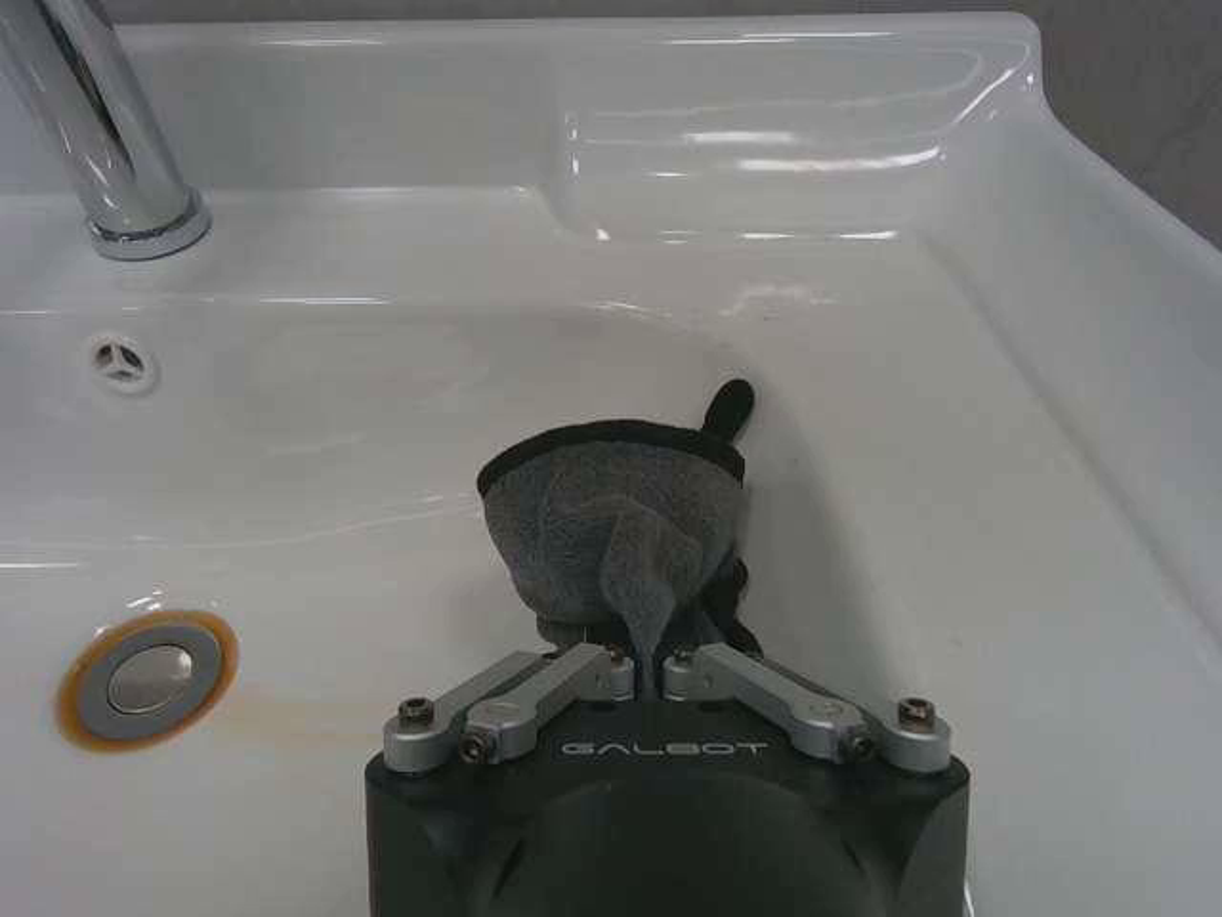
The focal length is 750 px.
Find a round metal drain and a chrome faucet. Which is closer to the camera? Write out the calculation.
Round metal drain: at (121, 363), depth ≈ 31.2 cm
Chrome faucet: at (69, 71), depth ≈ 27.5 cm
Compare the depths: 27.5 < 31.2
Answer: chrome faucet
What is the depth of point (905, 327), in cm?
28.8
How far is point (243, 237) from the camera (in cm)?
33.5
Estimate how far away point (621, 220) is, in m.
0.341
